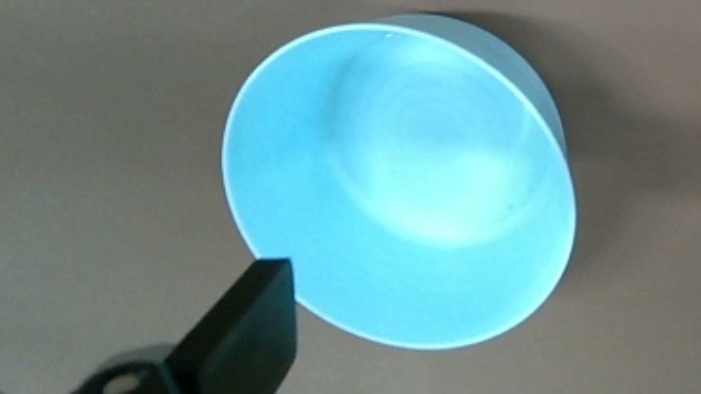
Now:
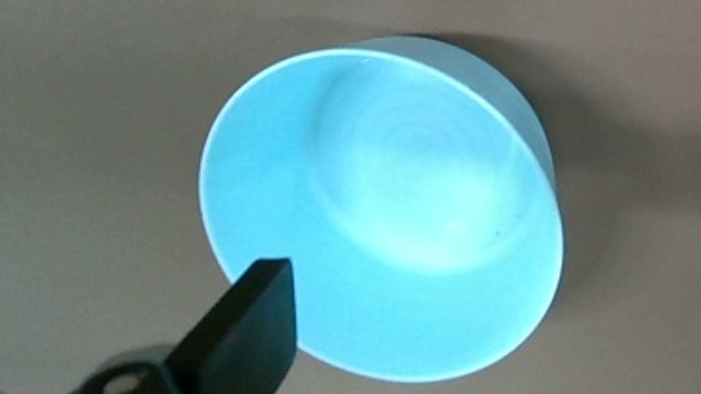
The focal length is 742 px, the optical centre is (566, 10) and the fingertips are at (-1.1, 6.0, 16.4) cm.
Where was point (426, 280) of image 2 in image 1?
[440, 252]
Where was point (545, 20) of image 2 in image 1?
out of view
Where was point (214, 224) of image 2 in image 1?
[236, 196]
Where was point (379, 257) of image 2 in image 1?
[393, 230]
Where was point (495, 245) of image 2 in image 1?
[508, 219]
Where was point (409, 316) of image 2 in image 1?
[423, 286]
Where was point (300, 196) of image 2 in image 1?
[319, 169]
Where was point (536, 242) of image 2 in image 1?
[548, 216]
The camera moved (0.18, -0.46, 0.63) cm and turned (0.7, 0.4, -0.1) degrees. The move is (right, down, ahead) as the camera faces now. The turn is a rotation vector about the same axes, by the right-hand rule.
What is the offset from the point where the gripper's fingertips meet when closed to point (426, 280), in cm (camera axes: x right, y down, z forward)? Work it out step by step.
Match in image 1: (440, 252)
Lens distortion: small
Corrected for the turn = (440, 252) rotated by (-0.7, -0.4, 0.1) degrees = (434, 262)
Parallax in y = 262 - 280 = -18 px
Pixels from centre = 262 - 10 = 252 px
Depth = (focal length * move down - pixels from centre * move ahead) / parallax = (742 * (-0.46) - 252 * 0.63) / (-18) = (-341.32 - 158.76) / (-18) = -500.08 / (-18) = 27.8 cm
Right of the camera = (x - centre x) * depth / focal length = (426 - 566) * 27.8 / 742 = -5.2 cm
Down from the camera = (y - centre y) * depth / focal length = (280 - 10) * 27.8 / 742 = 10.1 cm
Offset = (right, down, depth) - fingertips = (-5.2, 10.1, 27.8) - (-1.1, 6.0, 16.4) = (-4.1, 4.1, 11.4) cm
Would the fingertips close on that exact spot? no
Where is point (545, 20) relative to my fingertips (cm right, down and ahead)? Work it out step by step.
Match in image 1: out of view, so can't triangulate
Estimated depth: about 24.6 cm
Right of the camera = (x - centre x) * depth / focal length = (545 - 566) * 24.6 / 742 = -0.7 cm
Down from the camera = (y - centre y) * depth / focal length = (20 - 10) * 24.6 / 742 = 0.3 cm
Offset = (right, down, depth) - fingertips = (-0.7, 0.3, 24.6) - (-1.1, 6.0, 16.4) = (0.4, -5.7, 8.2) cm
Would the fingertips close on that exact spot? no
